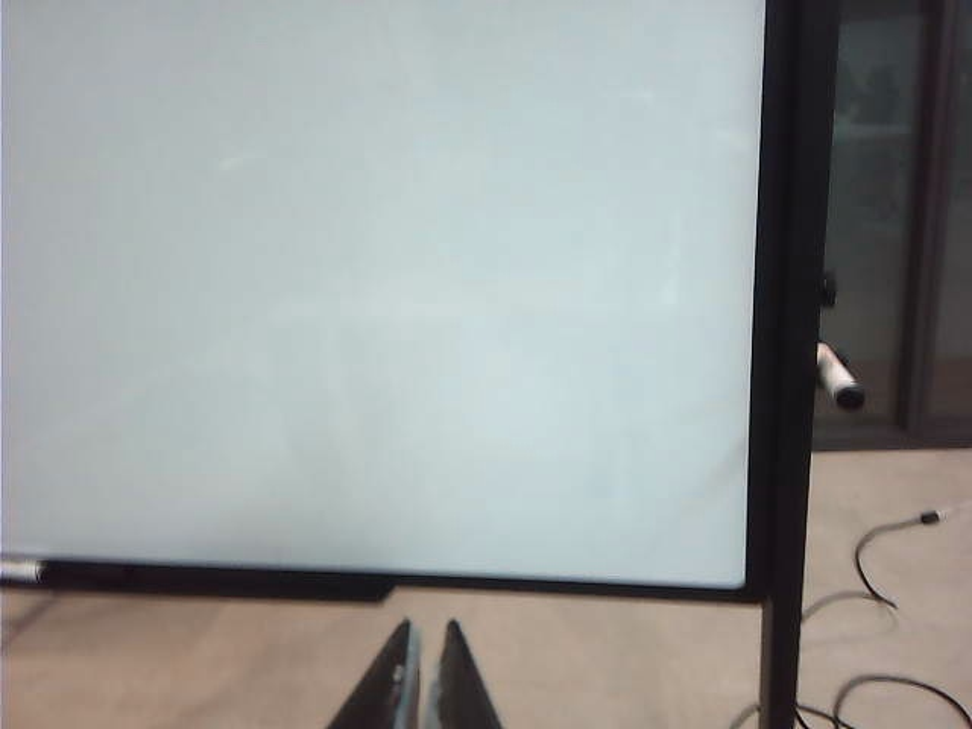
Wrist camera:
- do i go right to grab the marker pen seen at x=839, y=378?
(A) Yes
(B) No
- (A)
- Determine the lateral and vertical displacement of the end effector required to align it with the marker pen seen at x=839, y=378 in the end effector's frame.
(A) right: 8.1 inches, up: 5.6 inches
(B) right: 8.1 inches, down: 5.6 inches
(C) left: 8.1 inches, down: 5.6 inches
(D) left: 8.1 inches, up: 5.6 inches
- (B)
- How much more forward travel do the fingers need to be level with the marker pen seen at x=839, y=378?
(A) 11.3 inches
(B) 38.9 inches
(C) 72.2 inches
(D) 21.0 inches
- (A)
